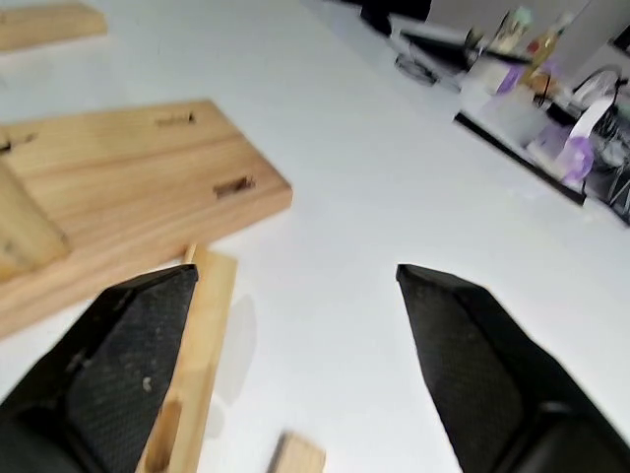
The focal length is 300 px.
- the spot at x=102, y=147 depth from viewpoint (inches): 8.4
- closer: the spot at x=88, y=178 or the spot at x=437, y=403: spot at x=437, y=403
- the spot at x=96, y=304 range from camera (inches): 2.6
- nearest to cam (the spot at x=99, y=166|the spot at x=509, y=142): spot at x=99, y=166
